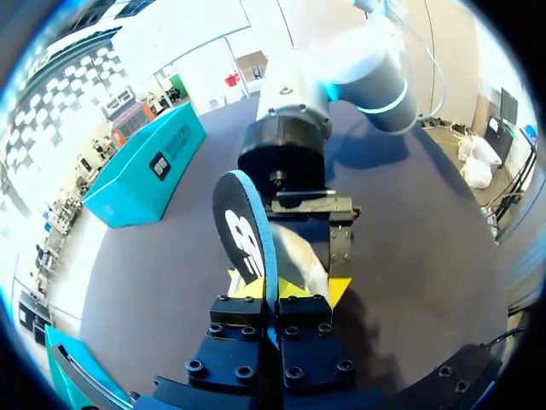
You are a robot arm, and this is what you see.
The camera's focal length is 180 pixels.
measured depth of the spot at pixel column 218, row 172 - 38.8 centimeters
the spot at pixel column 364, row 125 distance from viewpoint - 36.0 centimeters
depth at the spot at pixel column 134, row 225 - 37.4 centimeters
